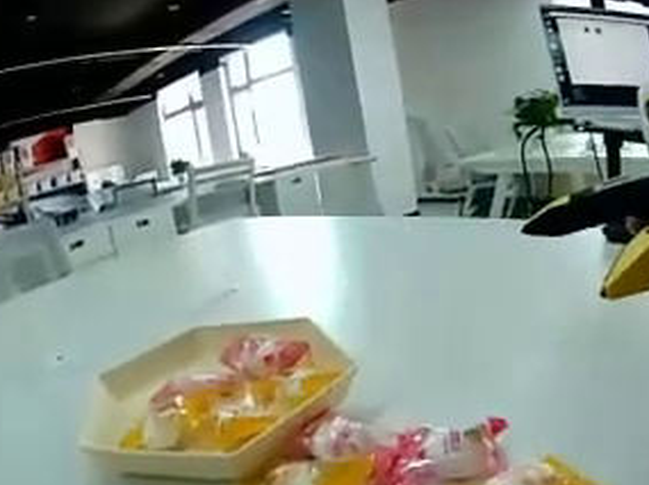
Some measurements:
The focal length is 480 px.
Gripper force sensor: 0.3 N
- distance the bowl located at (212,420) and point (112,17)
No need to be exact. Don't use digits.
- four hundred ninety centimetres
- From the camera's point of view, which is nearer: the bowl located at (212,420) or point (194,55)?
- the bowl located at (212,420)
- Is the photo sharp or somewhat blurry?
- Somewhat blurry
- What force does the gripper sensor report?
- 0.3 N
- How far does the camera sit from point (636,281)? No need to be exact. Don't use digits.
- twenty-two centimetres
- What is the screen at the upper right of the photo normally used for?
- Displaying a computer's output
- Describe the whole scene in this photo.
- A white table fills the foreground, with a shallow cream-coloured tray holding pink and yellow wrapped items and more of them lying beside it. Behind it is a bright office-like room with white furniture, windows, a green plant and a monitor. Dark and yellow pointed gripper parts reach in from the right edge.
